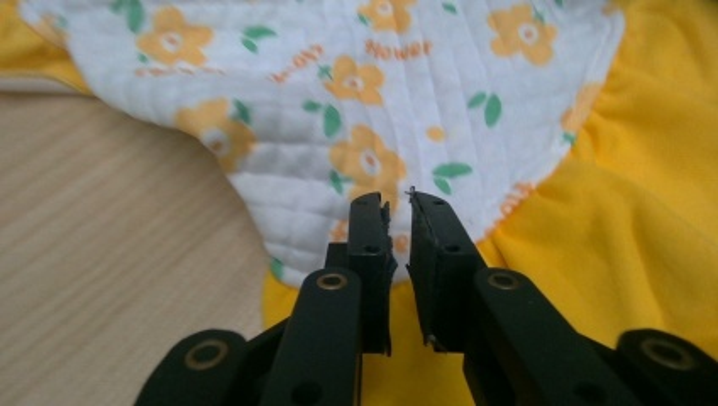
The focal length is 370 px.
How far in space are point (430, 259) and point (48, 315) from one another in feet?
0.40

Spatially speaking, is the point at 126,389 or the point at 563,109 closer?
the point at 126,389

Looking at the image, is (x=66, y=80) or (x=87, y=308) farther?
(x=66, y=80)

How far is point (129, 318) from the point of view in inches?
4.57

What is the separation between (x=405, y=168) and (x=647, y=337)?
0.07 meters

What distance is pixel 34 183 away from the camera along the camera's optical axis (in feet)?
0.45

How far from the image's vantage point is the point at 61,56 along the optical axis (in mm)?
156

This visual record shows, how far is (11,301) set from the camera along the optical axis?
0.12 metres

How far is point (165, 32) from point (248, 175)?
8.6cm

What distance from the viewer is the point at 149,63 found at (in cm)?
13.1

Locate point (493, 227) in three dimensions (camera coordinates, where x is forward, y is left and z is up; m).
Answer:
(0.110, -0.040, -0.007)

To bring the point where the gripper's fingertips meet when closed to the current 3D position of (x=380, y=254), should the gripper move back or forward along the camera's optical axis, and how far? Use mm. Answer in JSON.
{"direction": "back", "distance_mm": 40}

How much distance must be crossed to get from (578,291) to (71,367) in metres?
0.15

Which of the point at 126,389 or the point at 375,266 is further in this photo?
the point at 126,389

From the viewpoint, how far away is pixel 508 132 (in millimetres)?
129

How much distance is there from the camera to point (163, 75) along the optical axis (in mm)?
118

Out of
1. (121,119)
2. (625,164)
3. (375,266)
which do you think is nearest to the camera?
(375,266)

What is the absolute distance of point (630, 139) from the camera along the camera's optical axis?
134 millimetres

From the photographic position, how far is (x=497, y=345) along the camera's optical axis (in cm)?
5.8

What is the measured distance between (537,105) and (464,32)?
45mm

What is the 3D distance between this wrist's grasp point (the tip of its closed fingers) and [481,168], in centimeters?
3.8

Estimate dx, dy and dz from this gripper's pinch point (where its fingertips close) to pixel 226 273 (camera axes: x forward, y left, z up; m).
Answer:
(0.010, 0.054, -0.016)

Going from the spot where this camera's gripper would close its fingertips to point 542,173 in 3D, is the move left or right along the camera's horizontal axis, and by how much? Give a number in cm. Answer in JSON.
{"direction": "right", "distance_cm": 4.9}

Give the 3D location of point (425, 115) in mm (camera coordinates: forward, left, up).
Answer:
(131, -24, 31)

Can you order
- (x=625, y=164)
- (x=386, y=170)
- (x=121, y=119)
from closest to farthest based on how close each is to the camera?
(x=386, y=170), (x=625, y=164), (x=121, y=119)

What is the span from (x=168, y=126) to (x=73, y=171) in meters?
0.07

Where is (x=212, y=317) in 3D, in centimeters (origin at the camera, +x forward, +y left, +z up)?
(11.7, 4.7, -3.7)
